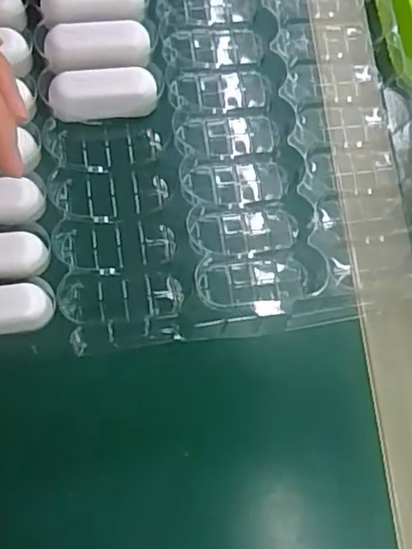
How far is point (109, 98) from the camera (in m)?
0.365
